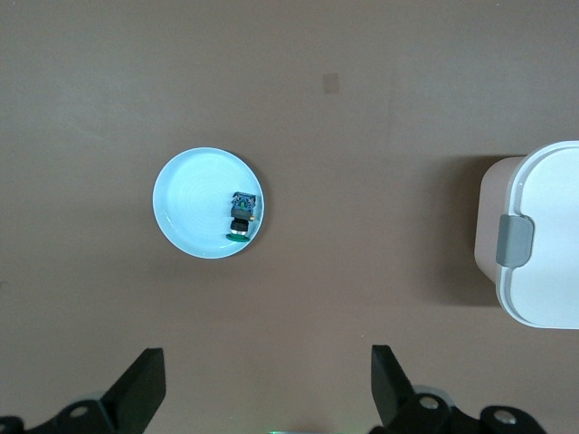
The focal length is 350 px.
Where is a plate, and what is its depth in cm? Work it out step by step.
Position in the image: (197, 183)
Edges: (208, 147), (208, 258)
Size in pixels = 258 - 147 = 111 px
Actual size ≈ 18.3 cm
Distance = focal length × actual size / size in pixels = 350 × 18.3 / 111 = 57.7 cm
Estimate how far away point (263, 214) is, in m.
0.59
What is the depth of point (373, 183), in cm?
56.9
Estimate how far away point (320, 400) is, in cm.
65.3
